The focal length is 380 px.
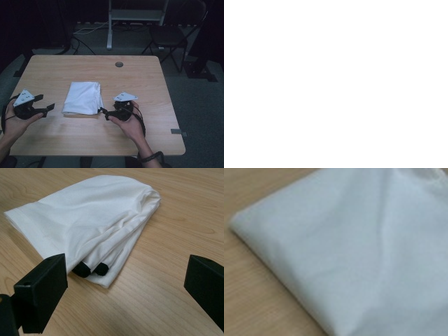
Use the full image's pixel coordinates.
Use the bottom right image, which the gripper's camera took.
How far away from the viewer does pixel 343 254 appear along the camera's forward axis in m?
0.23

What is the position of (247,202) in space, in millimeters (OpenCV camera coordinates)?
(-73, -40, 310)

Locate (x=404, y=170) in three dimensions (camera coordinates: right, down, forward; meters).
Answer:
(0.050, -0.060, 0.303)

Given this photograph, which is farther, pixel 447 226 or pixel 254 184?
pixel 254 184

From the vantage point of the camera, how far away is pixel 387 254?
24.0 centimetres

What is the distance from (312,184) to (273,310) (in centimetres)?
9.5

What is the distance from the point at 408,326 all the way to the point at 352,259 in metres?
0.06

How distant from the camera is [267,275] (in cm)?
24.5

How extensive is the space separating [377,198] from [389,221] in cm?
1.7

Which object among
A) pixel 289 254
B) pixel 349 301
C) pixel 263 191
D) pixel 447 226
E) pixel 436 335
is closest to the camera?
pixel 436 335

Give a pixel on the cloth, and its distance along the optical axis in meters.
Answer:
[429, 261], 0.236 meters

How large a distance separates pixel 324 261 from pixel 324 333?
41 millimetres

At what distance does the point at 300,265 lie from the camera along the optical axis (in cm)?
22.2

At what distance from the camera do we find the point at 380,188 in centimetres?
27.2

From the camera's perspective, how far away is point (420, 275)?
22.8 cm

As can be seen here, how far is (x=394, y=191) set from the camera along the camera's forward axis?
28.5cm

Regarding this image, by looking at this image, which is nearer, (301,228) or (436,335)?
(436,335)

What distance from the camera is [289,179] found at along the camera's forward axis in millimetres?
338
